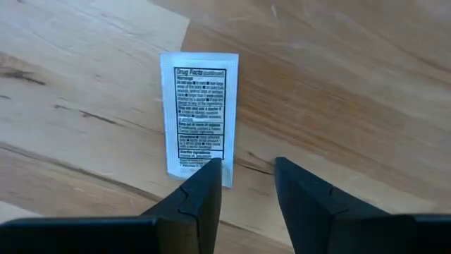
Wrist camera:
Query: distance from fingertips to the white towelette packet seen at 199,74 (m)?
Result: The white towelette packet seen at 199,74 is located 0.050 m from the end effector's fingertips.
